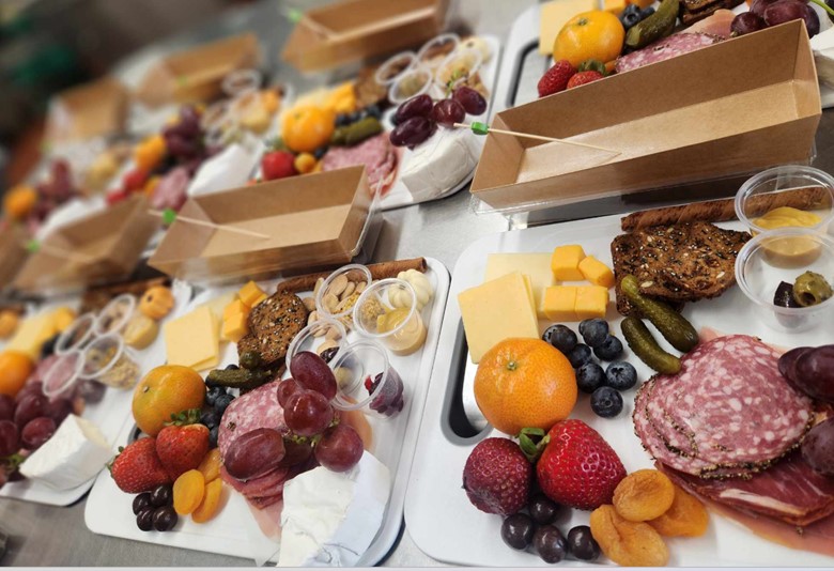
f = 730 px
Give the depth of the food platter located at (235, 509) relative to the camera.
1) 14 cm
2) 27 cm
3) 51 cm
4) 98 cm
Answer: 3) 51 cm
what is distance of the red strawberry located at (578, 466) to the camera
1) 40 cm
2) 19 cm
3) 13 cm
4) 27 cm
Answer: 1) 40 cm
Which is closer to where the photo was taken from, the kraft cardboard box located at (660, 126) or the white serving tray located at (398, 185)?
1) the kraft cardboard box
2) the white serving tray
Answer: 1) the kraft cardboard box
